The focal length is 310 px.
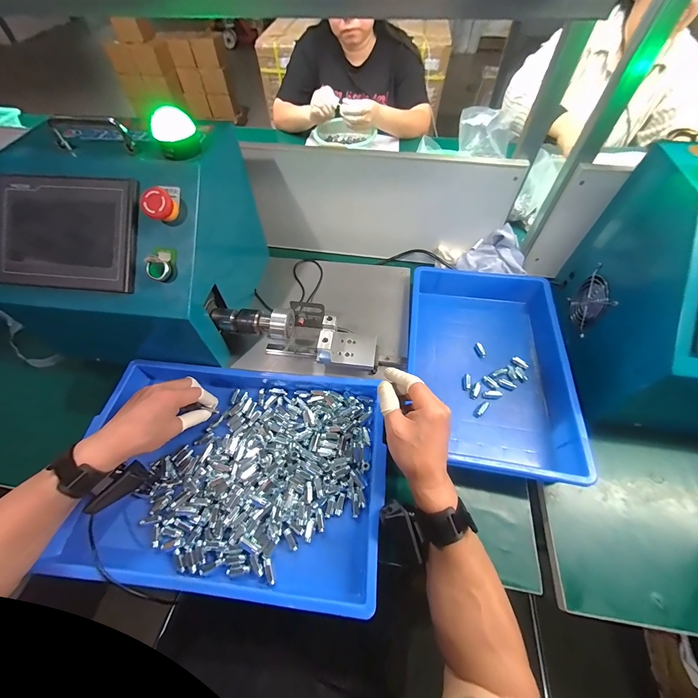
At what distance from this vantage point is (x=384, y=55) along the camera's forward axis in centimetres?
100.1

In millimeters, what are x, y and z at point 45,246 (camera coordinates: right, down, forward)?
(-415, -140, 424)

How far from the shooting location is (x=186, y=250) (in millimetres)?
410

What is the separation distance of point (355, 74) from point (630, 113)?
2.917 feet

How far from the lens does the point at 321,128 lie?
3.264 ft

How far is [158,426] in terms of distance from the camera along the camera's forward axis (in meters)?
0.398

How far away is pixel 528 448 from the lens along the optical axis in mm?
474

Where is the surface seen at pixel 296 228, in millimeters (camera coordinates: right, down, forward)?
(-119, -274, 710)

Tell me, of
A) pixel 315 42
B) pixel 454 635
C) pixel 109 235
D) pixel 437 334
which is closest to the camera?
pixel 454 635

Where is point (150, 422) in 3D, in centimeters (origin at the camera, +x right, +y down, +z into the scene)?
(-25.0, 9.3, 39.3)

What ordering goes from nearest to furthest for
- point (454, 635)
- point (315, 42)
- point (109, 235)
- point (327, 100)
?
point (454, 635), point (109, 235), point (327, 100), point (315, 42)

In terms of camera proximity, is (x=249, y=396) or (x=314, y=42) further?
(x=314, y=42)

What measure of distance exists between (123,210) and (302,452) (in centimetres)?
40.5

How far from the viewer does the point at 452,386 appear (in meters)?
0.532

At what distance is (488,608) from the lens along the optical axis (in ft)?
1.082

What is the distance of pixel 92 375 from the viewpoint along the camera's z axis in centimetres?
57.1

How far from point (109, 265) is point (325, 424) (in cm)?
36.6

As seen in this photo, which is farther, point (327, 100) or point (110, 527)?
point (327, 100)

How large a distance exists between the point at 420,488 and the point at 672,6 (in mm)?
631

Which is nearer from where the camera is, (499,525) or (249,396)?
(499,525)

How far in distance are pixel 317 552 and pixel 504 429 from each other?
32.8cm

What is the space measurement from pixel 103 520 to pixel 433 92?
2.277 m

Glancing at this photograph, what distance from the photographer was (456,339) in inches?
22.99
